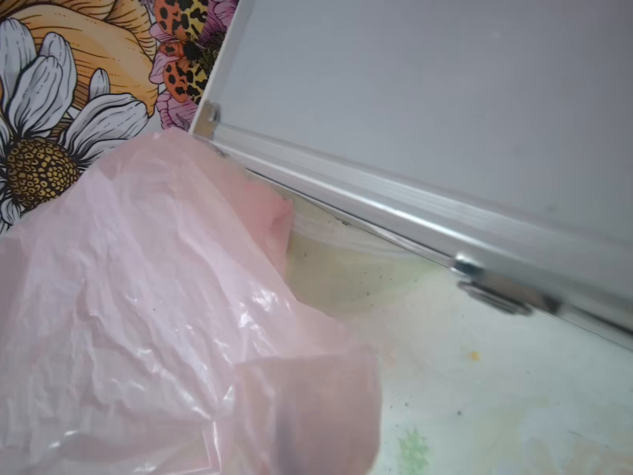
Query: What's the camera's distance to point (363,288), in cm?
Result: 23.5 cm
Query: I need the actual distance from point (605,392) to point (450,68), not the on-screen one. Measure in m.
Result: 0.202 m
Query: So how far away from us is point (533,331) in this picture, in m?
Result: 0.180 m
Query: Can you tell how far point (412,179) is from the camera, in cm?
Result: 7.7 cm
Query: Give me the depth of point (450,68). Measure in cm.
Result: 7.6 cm
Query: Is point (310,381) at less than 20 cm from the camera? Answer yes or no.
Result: yes
